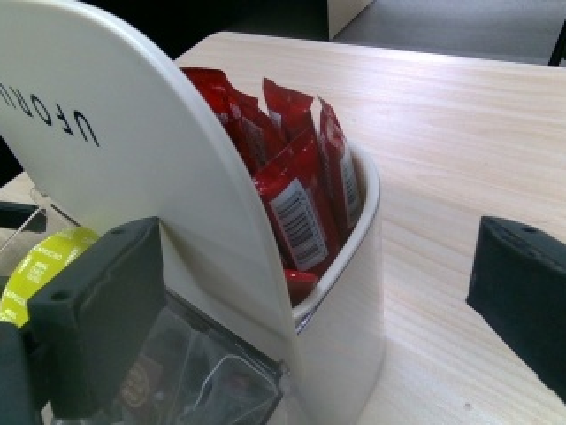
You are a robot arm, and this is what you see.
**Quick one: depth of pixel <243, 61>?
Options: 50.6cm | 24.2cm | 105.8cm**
50.6cm

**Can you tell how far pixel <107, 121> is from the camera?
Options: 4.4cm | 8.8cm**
8.8cm

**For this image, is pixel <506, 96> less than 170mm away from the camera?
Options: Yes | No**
No

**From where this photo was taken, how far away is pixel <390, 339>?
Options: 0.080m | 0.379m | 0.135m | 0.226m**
0.226m

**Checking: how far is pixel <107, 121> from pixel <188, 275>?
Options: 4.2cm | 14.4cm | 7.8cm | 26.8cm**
4.2cm

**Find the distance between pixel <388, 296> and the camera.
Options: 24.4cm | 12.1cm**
24.4cm

